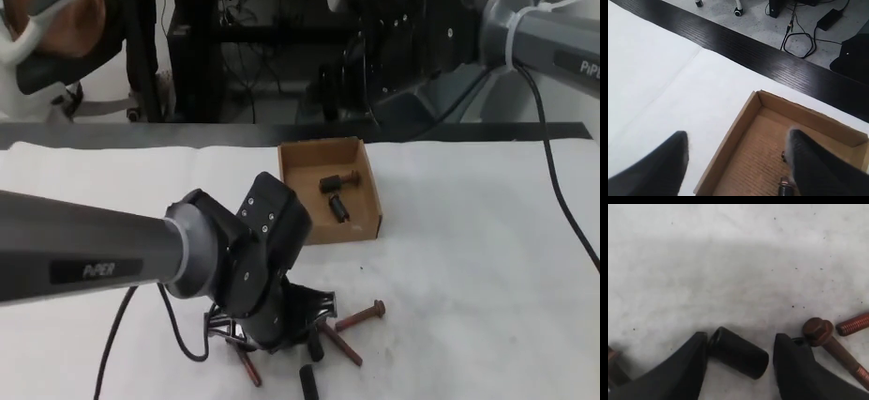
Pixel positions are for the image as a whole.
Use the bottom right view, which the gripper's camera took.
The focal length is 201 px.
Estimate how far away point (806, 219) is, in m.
0.135
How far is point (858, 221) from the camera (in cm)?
14.6
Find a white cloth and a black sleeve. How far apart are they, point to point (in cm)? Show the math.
White cloth: pixel (730, 265), depth ≈ 12.2 cm
Black sleeve: pixel (738, 353), depth ≈ 11.0 cm
Difference across the image ≈ 5.0 cm
Depth difference = 12.2 − 11.0 = 1.2 cm
Straight-line distance = √(difference across the image² + depth difference²) = √(5.0² + 1.2²) = 5.1 cm
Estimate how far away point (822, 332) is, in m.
0.122
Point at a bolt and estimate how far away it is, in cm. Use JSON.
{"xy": [818, 331], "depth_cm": 12.2}
